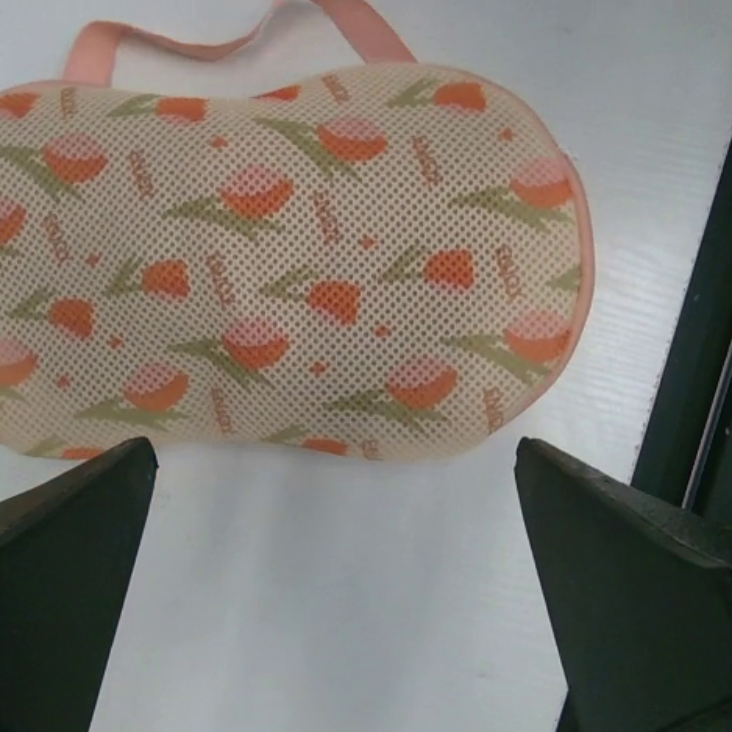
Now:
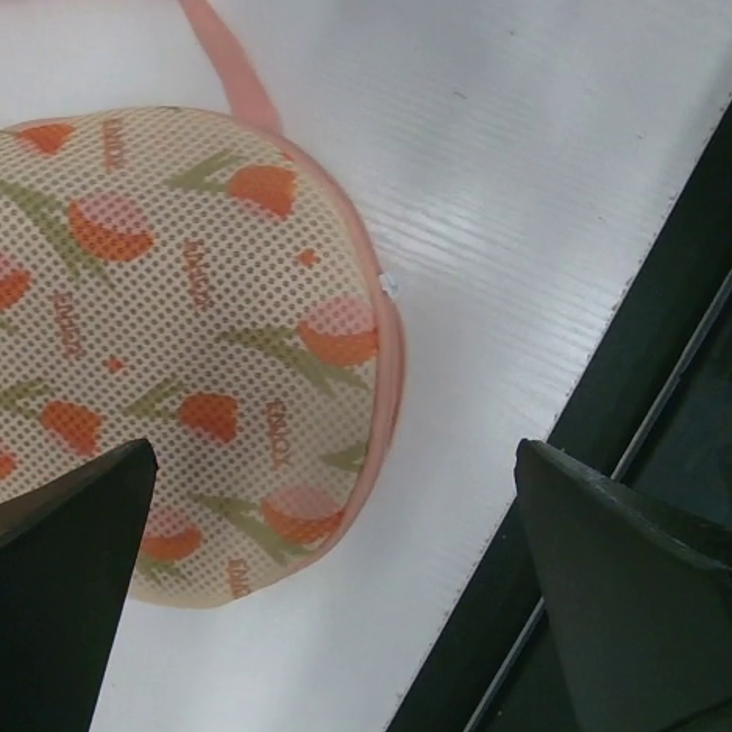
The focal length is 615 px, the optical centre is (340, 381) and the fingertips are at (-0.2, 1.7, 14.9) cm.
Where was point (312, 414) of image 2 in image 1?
[533, 250]
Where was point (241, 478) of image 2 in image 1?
[483, 316]
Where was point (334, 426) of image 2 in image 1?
[554, 256]
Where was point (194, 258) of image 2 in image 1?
[421, 148]
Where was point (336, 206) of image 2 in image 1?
[515, 101]
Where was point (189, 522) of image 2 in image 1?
[444, 365]
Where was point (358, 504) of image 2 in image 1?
[580, 323]
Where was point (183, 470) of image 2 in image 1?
[434, 320]
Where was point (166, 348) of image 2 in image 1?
[408, 221]
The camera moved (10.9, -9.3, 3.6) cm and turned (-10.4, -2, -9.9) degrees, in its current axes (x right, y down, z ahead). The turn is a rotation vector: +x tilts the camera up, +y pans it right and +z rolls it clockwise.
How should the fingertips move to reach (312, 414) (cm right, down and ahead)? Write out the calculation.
In image 1: (533, 250)
Lens distortion: small
With the camera's turn undone = (533, 250) rotated by (10.4, 2, 9.9) degrees = (599, 166)
Shift in x = 599 - 312 = 287 px
Pixels from centre = 599 - 340 = 259 px
Depth = (focal length * move right - pixels from centre * move ahead) / shift = (615 * 10.9 - 259 * 3.6) / 287 = (6703.5 - 932.4) / 287 = 5771.1 / 287 = 20.1 cm
Right of the camera = (x - centre x) * depth / focal length = (312 - 340) * 20.1 / 615 = -0.9 cm
Down from the camera = (y - centre y) * depth / focal length = (414 - 381) * 20.1 / 615 = 1.1 cm
Offset = (right, down, depth) - fingertips = (-0.9, 1.1, 20.1) - (-0.2, 1.7, 14.9) = (-0.7, -0.6, 5.2) cm
Would closing now pinch that exact spot? no
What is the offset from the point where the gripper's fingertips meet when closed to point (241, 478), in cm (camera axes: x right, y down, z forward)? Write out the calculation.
In image 1: (483, 316)
Lens distortion: small
With the camera's turn undone = (483, 316) rotated by (10.4, 2, 9.9) degrees = (530, 228)
Shift in x = 530 - 241 = 289 px
Pixels from centre = 530 - 340 = 190 px
Depth = (focal length * move right - pixels from centre * move ahead) / shift = (615 * 10.9 - 190 * 3.6) / 289 = (6703.5 - 684) / 289 = 6019.5 / 289 = 20.8 cm
Right of the camera = (x - centre x) * depth / focal length = (241 - 340) * 20.8 / 615 = -3.3 cm
Down from the camera = (y - centre y) * depth / focal length = (478 - 381) * 20.8 / 615 = 3.3 cm
Offset = (right, down, depth) - fingertips = (-3.3, 3.3, 20.8) - (-0.2, 1.7, 14.9) = (-3.1, 1.6, 5.9) cm
Would closing now pinch that exact spot? no
